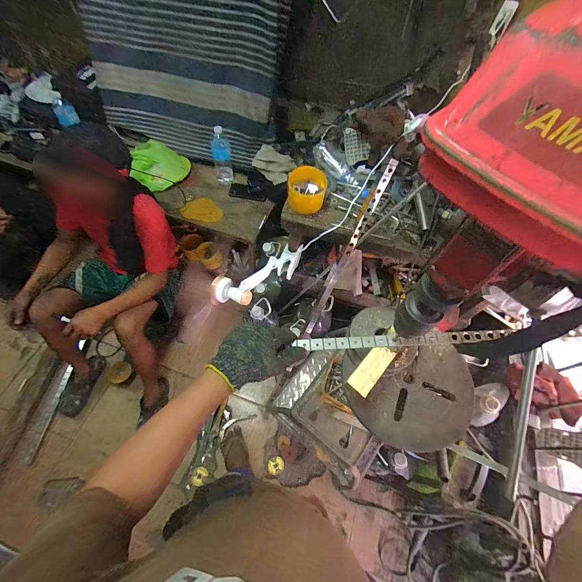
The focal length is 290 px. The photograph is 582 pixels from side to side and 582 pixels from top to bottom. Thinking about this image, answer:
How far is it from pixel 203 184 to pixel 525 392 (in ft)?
4.404

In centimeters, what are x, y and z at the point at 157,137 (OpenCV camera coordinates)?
(-57.1, -65.3, 125.8)

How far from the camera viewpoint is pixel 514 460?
3.101 feet

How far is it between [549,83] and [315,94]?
124.6cm

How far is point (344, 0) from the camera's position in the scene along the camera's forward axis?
3.196 ft

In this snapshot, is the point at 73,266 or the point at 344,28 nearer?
the point at 344,28

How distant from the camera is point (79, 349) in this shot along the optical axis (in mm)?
1285

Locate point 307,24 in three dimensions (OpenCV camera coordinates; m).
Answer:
(0.058, -0.938, 1.037)

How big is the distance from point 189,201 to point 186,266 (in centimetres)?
31.4

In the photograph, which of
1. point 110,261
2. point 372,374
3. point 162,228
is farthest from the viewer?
point 110,261

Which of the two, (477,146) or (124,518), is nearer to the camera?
(477,146)

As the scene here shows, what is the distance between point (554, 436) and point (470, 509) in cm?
33.8

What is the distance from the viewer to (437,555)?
3.496 ft

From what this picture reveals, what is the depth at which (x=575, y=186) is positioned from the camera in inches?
6.14

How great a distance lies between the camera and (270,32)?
1.068 metres

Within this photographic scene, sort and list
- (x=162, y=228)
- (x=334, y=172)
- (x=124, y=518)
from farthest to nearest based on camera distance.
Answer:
(x=162, y=228) > (x=334, y=172) > (x=124, y=518)

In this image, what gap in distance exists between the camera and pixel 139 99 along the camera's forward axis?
1.273 meters

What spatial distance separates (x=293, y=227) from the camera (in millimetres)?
938

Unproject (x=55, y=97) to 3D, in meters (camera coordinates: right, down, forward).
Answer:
(-0.918, -0.753, 1.150)

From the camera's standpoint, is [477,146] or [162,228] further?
[162,228]

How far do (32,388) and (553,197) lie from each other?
1.653m

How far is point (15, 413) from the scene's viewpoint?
44.02 inches

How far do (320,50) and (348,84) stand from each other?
0.155 m
